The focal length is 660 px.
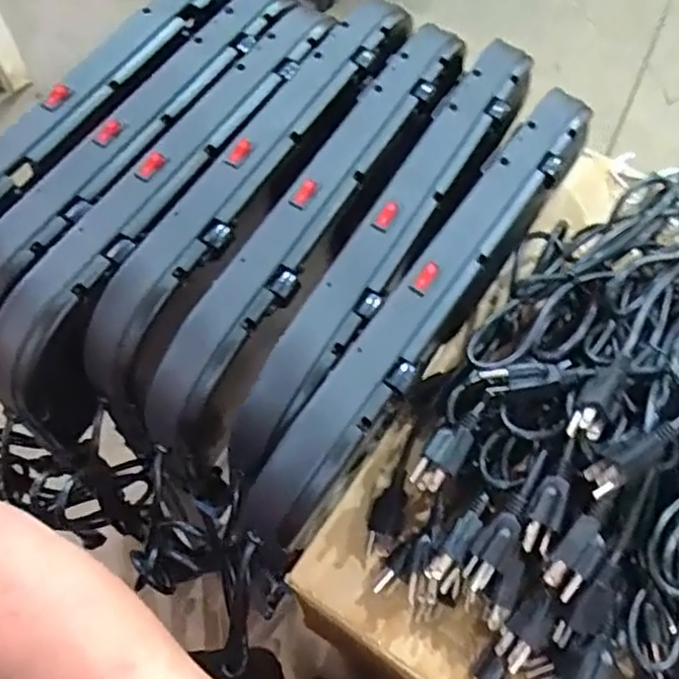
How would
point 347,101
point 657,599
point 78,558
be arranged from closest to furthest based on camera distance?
point 78,558 < point 657,599 < point 347,101

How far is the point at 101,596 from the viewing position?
386 mm

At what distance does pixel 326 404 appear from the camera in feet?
1.419

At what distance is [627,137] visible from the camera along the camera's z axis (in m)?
1.978

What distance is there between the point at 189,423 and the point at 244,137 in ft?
0.763

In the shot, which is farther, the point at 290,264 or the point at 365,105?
the point at 365,105

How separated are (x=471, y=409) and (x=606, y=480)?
102mm

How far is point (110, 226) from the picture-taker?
19.81 inches

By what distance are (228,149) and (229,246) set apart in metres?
0.087

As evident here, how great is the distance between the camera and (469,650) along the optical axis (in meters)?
0.475

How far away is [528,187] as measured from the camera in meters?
0.524

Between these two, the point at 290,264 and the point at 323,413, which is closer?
the point at 323,413

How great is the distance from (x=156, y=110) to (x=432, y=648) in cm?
48.3

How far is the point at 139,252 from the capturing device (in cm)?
49.3

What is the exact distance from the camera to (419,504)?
0.533 metres

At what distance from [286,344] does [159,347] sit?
10.1cm

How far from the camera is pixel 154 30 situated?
2.022 ft

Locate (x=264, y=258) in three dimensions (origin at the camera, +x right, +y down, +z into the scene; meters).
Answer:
(-0.055, -0.060, 0.485)

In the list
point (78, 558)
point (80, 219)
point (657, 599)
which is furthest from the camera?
point (80, 219)

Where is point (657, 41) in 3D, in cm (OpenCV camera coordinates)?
(99.2, -92.7, 205.7)

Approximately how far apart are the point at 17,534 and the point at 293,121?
0.372 meters

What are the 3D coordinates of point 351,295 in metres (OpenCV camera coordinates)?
(0.009, -0.032, 0.474)
